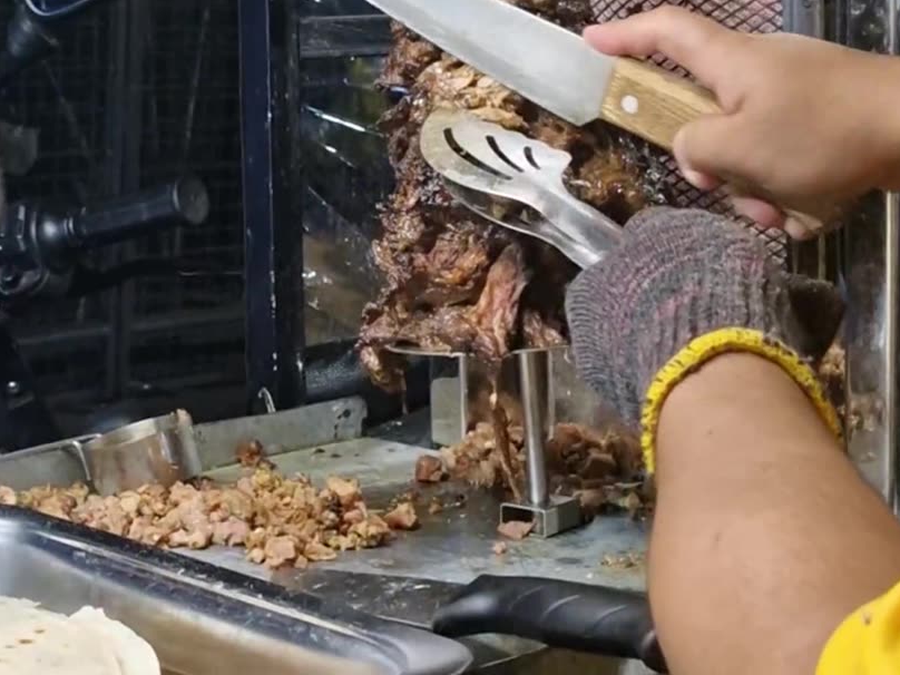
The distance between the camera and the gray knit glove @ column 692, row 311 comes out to 4 feet.
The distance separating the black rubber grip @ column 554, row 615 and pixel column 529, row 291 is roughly 1 foot.
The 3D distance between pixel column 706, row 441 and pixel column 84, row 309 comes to 3 feet.
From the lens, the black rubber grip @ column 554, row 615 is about 4 feet away.
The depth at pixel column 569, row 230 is 4 feet.
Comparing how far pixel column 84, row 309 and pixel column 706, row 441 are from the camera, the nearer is pixel column 706, row 441.
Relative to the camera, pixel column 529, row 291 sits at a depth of 5 feet.
